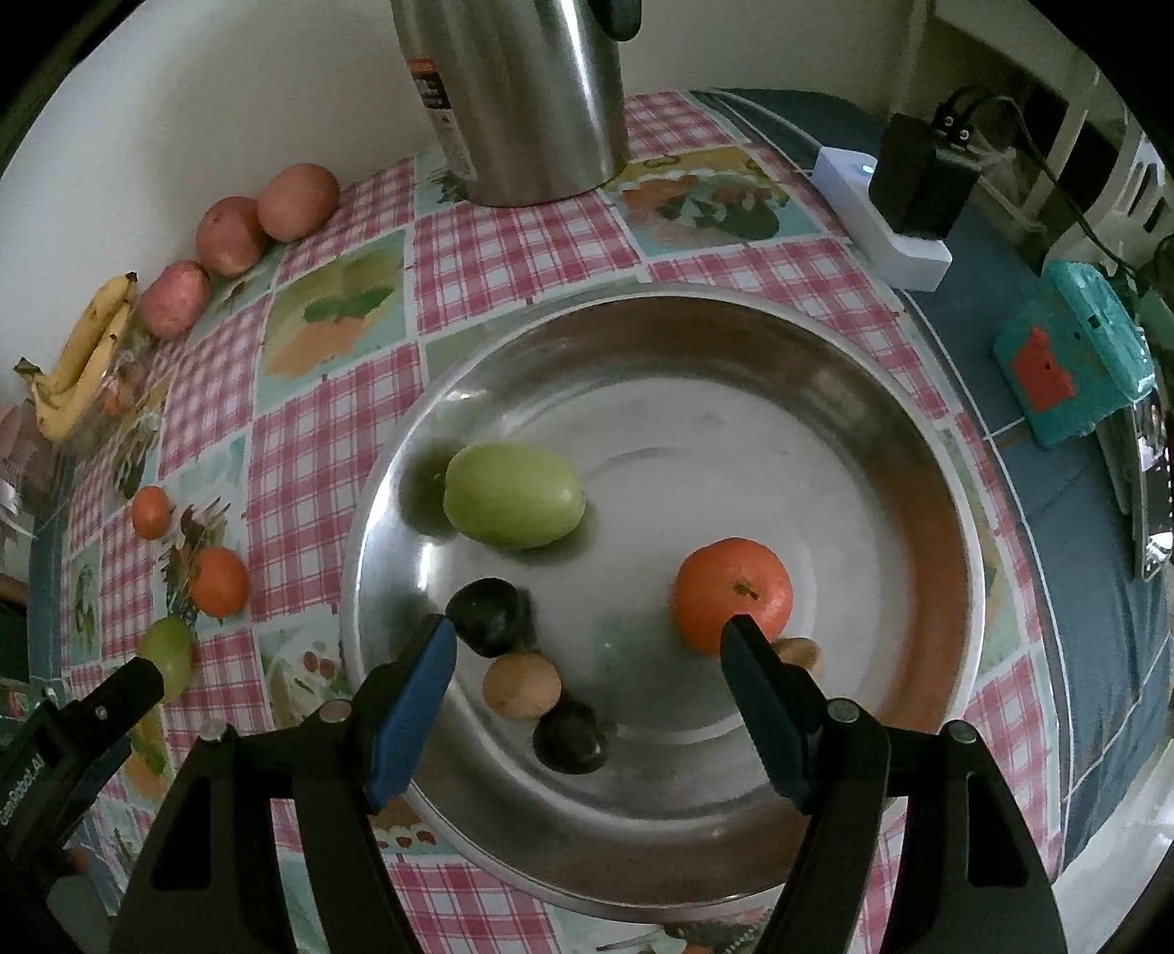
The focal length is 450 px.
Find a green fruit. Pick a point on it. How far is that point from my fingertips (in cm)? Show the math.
Where the fingertips would meet: pixel (589, 628), depth ≈ 12.9 cm
Green fruit: pixel (511, 494), depth ≈ 14.5 cm
Forward = object depth − fingertip depth = 14.5 − 12.9 = 1.6 cm
Right of the fingertips ≈ -2.5 cm
Down from the fingertips ≈ -4.0 cm
Straight-line distance = √(forward² + right² + down²) = √(1.6² + (-2.5)² + (-4.0)²) = 5.0 cm
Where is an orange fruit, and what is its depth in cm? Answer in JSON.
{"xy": [727, 577], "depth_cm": 12.9}
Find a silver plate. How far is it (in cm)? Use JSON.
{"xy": [706, 415], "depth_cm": 17.7}
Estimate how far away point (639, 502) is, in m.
0.17
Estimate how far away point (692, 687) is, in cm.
15.1
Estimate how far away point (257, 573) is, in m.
0.19
